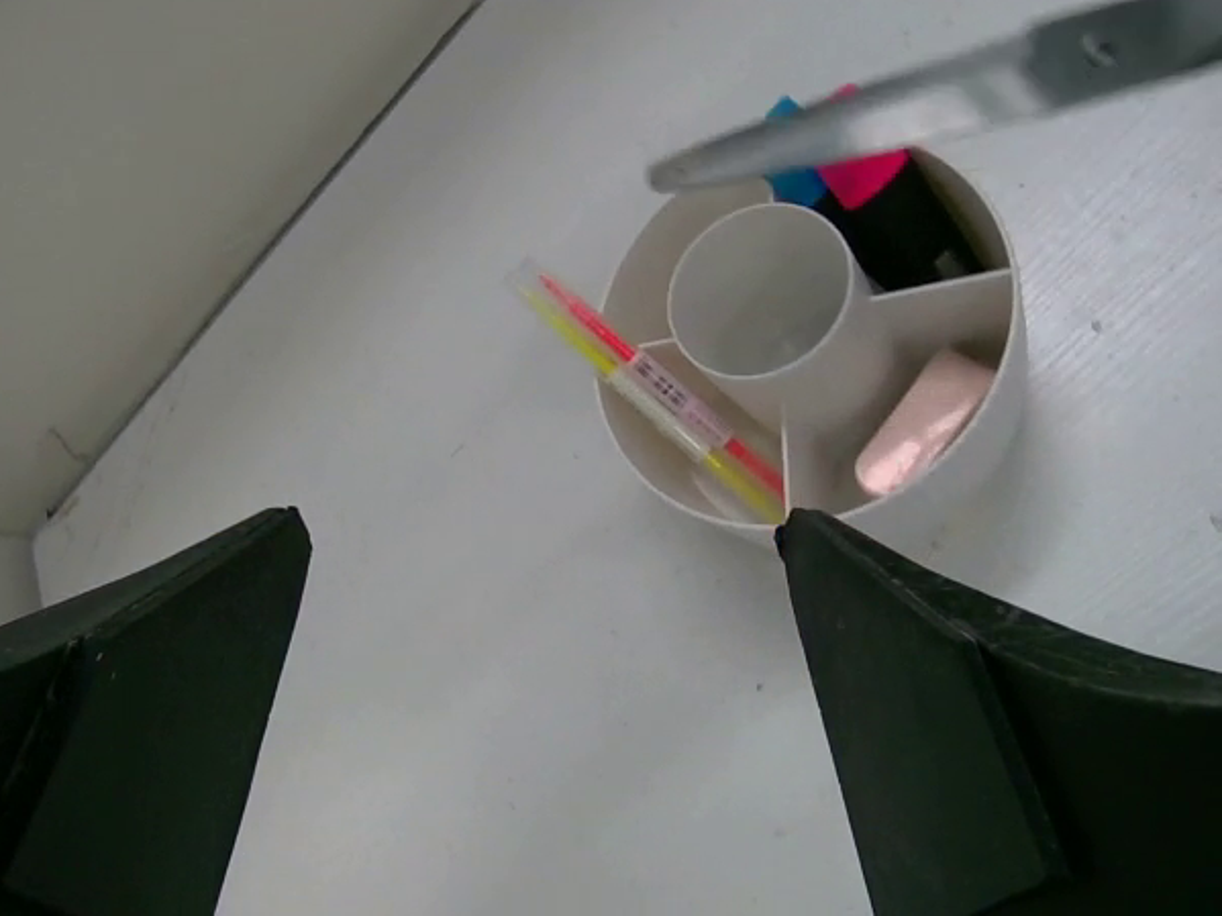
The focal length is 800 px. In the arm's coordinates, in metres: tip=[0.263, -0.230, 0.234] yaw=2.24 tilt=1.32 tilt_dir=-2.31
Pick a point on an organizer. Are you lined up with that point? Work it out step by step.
Organizer: at (970, 315)
Going straight down, the gripper lands at: (850, 650)
Offset right in the image ≈ 0.072 m
Offset up in the image ≈ 0.093 m
Image right, in the arm's axes = (cos(yaw), sin(yaw)) = (cos(2.24), sin(2.24)) = (-0.620, 0.784)
Image up, in the arm's axes = (-sin(yaw), cos(yaw)) = (-0.784, -0.620)
Move = offset right × image right + offset up × image up = 0.072 × (-0.620, 0.784) + 0.093 × (-0.784, -0.620) = (-0.118, -0.001) m
Goal = tip + move = (0.263, -0.230) + (-0.118, -0.001) = (0.145, -0.231) m
Distance to move = √((-0.118)² + (-0.001)²) = 0.118 m
Lined up (within 0.02 m)? 0.118 ≥ 0.02, so no
